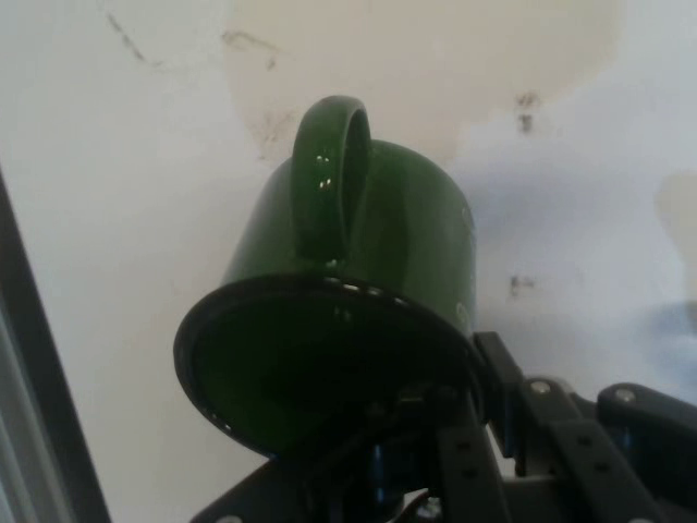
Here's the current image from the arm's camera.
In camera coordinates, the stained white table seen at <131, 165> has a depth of 308 mm.
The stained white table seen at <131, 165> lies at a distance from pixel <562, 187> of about 192 mm.
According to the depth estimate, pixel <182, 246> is 312 mm from the camera.
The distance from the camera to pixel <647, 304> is 247 mm.
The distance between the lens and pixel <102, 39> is 294 mm.
